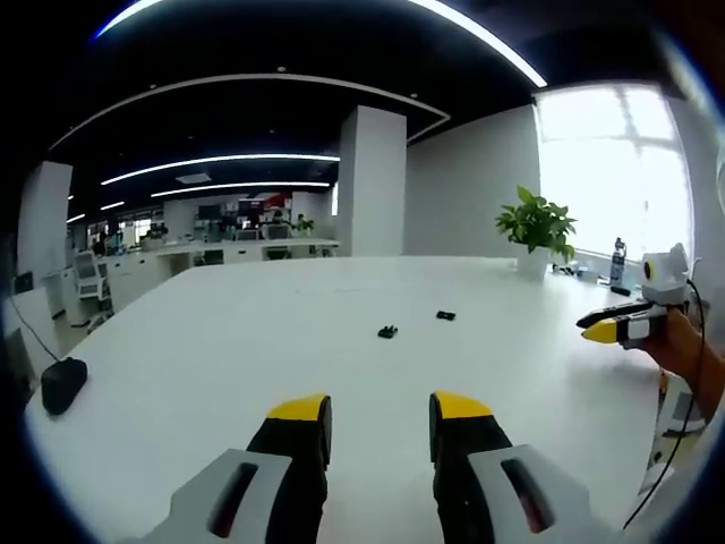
Q1. Which is farther out, the surface at (x=303, y=234) or the surface at (x=412, y=380)?
A) the surface at (x=303, y=234)
B) the surface at (x=412, y=380)
A1. A

Q2. Which is closer to the camera if you compare the table at (x=227, y=363) and the surface at (x=495, y=236)?
A) the table at (x=227, y=363)
B) the surface at (x=495, y=236)
A2. A

Q3. Depth reading at the surface at (x=499, y=155)?
A) 104.7 centimetres
B) 213.3 centimetres
C) 434.6 centimetres
A3. B

Q4. the depth at the surface at (x=410, y=379)?
A) 9.9 centimetres
B) 21.8 centimetres
C) 105.4 centimetres
D) 48.0 centimetres
A4. B

Q5. Range to the surface at (x=282, y=158)?
A) 1550.0 centimetres
B) 219.3 centimetres
C) 420.8 centimetres
D) 807.7 centimetres
A5. C

Q6. So how far away from us is the surface at (x=291, y=427) in this picture?
A) 3.7 centimetres
B) 1.9 centimetres
C) 7.2 centimetres
A6. C

Q7. Between the table at (x=227, y=363) and the surface at (x=499, y=155), how far is it?
A) 290.9 centimetres
B) 610.8 centimetres
A7. A

